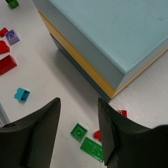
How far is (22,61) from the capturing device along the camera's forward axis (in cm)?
43.0

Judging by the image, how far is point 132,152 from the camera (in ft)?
0.175

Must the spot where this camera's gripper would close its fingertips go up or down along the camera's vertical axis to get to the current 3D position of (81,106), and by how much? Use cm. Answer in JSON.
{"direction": "down", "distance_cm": 4.4}

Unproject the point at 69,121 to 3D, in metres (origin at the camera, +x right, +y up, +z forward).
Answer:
(-0.039, -0.100, 0.366)

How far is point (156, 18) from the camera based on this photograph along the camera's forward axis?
161mm

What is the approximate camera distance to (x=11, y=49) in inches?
17.57

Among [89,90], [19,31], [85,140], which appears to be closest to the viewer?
[85,140]

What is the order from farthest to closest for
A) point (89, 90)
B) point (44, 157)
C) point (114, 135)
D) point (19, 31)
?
point (19, 31) > point (89, 90) > point (44, 157) > point (114, 135)

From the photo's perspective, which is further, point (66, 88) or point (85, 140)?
point (66, 88)

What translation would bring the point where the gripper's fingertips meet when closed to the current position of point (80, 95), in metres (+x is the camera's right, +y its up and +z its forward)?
(-0.005, -0.013, 0.234)

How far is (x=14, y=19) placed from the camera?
0.479 metres

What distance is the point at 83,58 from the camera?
0.242 metres

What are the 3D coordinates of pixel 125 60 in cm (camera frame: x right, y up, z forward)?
(4.5, 2.6, 14.8)

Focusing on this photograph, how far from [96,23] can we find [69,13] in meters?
0.038

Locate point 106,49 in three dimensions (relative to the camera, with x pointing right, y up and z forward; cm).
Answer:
(2.5, 3.8, 15.3)

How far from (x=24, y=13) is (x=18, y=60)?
180 millimetres

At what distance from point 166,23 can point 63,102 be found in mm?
296

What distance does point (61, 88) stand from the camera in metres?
0.394

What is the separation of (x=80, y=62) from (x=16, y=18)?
35.0 cm

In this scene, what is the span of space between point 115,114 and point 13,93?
384 millimetres

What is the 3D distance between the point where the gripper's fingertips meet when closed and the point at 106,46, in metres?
0.068

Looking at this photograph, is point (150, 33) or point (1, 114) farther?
point (1, 114)

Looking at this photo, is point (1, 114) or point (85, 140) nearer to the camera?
point (85, 140)

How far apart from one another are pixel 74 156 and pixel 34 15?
46.5cm

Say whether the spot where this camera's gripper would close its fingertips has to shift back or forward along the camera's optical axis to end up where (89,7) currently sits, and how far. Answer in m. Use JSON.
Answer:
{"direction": "forward", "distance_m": 0.026}

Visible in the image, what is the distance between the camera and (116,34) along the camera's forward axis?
160 millimetres

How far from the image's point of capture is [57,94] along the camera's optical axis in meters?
0.390
